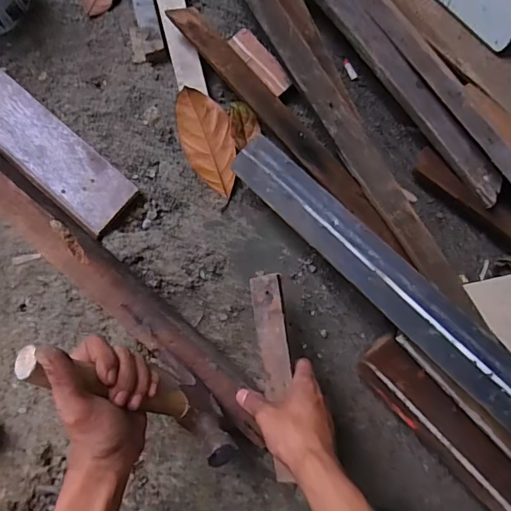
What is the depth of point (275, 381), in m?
0.484
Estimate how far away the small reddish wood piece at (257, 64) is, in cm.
60.2
